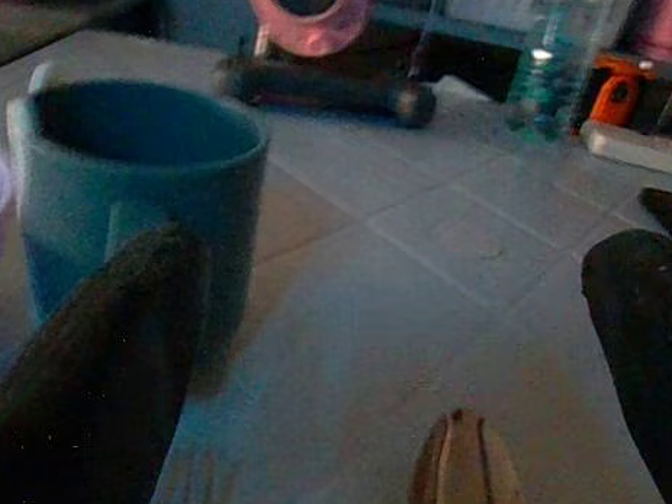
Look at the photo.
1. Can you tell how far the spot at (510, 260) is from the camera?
Along the camera's viewing axis, the spot at (510, 260) is 350 mm out.
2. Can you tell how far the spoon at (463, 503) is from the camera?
Along the camera's viewing axis, the spoon at (463, 503) is 162 mm out.
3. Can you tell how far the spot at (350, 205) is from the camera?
Along the camera's viewing axis, the spot at (350, 205) is 374 mm out.
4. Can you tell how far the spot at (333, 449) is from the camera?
Along the camera's viewing axis, the spot at (333, 449) is 202 mm out.
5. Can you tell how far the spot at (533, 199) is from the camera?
Along the camera's viewing axis, the spot at (533, 199) is 449 mm out.
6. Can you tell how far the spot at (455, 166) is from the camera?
Along the camera's viewing axis, the spot at (455, 166) is 477 mm out.
